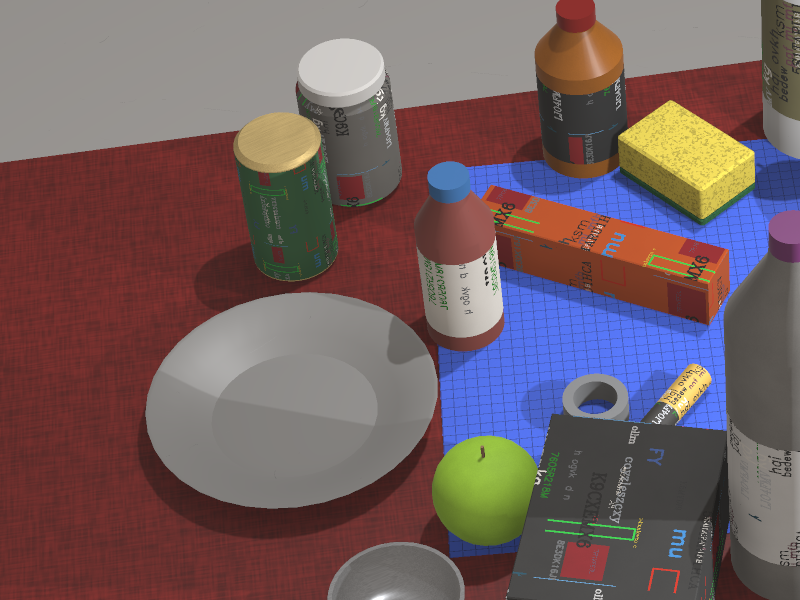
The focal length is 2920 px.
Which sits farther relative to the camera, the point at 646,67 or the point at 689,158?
the point at 646,67

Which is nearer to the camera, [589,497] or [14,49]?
[589,497]

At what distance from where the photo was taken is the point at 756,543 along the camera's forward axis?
194.5 centimetres

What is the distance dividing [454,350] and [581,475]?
0.788 ft

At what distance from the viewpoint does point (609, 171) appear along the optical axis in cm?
229.3

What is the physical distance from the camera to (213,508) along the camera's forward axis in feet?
6.85

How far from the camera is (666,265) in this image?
2.15m

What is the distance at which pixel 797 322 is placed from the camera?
180.1 centimetres

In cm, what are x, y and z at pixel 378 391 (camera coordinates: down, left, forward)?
(6.7, 1.6, 214.6)

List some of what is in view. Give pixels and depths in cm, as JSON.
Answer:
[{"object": "bottle", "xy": [580, 92], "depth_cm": 222.8}, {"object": "box", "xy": [609, 255], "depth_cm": 216.4}]

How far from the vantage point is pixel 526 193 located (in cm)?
228.6

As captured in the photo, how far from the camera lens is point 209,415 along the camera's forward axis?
7.041ft

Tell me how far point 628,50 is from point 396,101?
309mm

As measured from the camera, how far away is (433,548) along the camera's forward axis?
2.00 m

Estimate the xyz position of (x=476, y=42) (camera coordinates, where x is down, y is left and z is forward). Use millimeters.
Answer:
(-337, -100, 3829)

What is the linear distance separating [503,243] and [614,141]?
0.447 ft

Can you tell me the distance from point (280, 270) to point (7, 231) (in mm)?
238

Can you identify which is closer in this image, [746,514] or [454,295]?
[746,514]
